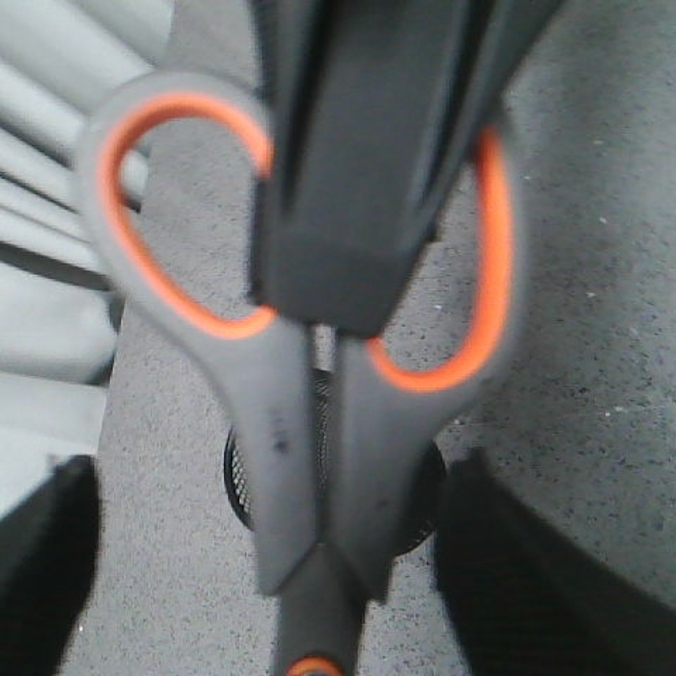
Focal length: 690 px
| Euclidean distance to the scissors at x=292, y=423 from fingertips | 2.1 cm |
